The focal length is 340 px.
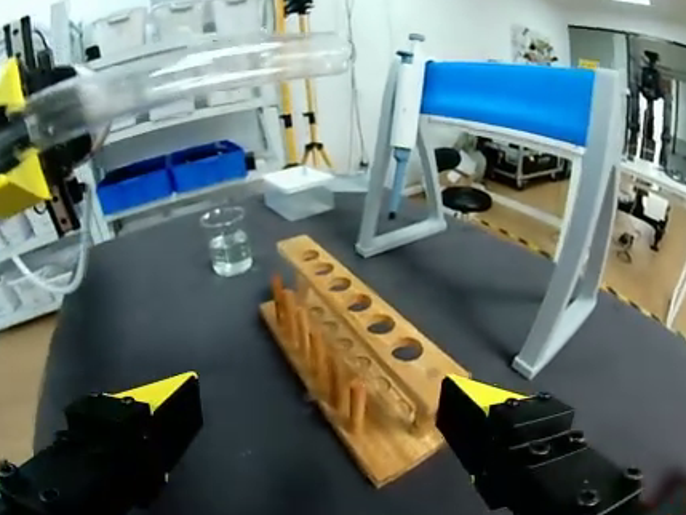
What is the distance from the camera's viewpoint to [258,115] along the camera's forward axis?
217.2cm

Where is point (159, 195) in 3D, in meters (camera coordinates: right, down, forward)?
(-0.970, -0.331, 1.580)

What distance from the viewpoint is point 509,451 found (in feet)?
0.220

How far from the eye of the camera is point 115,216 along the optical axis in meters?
1.509

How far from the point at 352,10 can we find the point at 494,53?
6.439 feet

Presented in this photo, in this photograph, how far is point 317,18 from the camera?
6.858ft

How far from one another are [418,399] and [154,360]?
0.286 meters

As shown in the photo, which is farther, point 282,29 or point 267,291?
point 282,29

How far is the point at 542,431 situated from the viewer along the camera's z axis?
0.069 meters

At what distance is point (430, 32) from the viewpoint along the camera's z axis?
8.618ft

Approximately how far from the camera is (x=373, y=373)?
28.2 cm

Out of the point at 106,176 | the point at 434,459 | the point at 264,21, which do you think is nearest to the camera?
the point at 434,459

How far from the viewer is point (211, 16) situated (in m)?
1.408

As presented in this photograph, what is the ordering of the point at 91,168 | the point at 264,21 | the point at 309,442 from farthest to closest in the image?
the point at 264,21, the point at 91,168, the point at 309,442

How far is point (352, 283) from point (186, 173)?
5.293ft

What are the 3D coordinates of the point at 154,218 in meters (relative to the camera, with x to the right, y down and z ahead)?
(-1.208, -0.256, 1.920)

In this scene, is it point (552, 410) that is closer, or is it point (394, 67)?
point (552, 410)

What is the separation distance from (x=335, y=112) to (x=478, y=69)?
2.394 meters

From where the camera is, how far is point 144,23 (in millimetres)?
1191

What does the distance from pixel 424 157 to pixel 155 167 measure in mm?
1980

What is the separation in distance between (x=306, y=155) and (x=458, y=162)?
956 mm

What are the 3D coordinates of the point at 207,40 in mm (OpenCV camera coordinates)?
(-696, -1149, 1406)

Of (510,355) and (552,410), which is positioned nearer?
(552,410)
